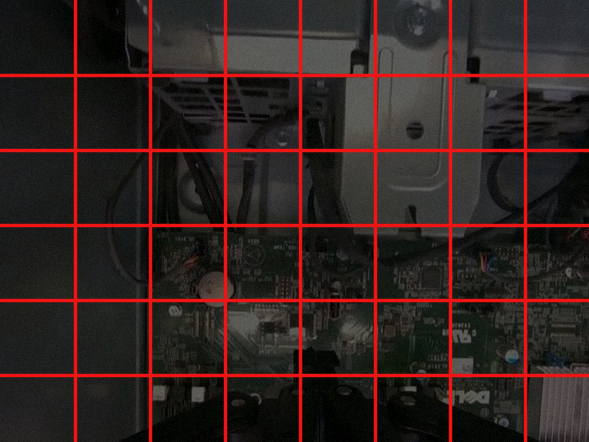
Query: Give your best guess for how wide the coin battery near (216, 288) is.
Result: 23 mm
